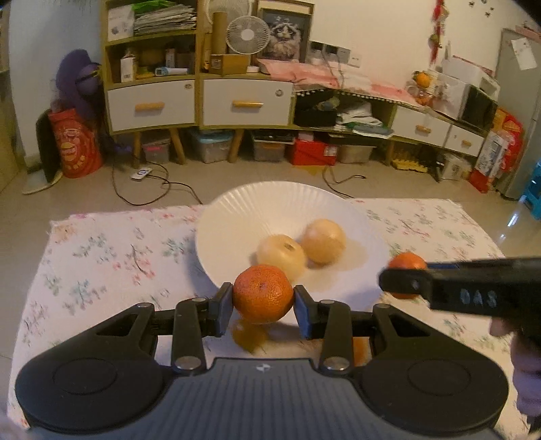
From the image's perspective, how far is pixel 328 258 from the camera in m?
0.268

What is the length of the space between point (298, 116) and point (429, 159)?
0.977 meters

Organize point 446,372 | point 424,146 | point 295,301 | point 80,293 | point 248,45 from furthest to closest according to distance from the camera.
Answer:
point 424,146 > point 248,45 > point 80,293 > point 295,301 > point 446,372

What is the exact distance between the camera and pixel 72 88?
0.684 meters

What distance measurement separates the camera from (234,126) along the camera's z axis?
0.975m

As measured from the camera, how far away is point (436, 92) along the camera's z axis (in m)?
1.121

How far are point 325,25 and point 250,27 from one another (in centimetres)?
42.5

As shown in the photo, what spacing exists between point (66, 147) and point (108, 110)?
11.95 inches

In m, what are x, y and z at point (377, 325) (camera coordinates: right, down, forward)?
(0.043, 0.035, 0.082)

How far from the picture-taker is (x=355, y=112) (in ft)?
3.438

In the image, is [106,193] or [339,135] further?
[339,135]

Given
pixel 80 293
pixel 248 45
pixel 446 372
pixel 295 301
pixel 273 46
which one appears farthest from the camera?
pixel 273 46

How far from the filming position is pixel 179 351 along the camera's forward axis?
0.064 m

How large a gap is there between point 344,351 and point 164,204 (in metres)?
0.888

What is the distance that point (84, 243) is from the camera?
0.270 m

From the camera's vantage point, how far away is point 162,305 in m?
0.227

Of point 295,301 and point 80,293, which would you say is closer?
point 295,301

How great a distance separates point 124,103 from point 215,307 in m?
1.012

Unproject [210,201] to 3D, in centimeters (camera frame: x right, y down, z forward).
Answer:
(-18.8, -10.9, 89.0)

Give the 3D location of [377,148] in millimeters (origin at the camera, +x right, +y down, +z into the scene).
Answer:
(680, -493, 1328)

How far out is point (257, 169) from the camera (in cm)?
109.5

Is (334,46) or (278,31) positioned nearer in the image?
(278,31)

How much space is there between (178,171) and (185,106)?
28.8 cm
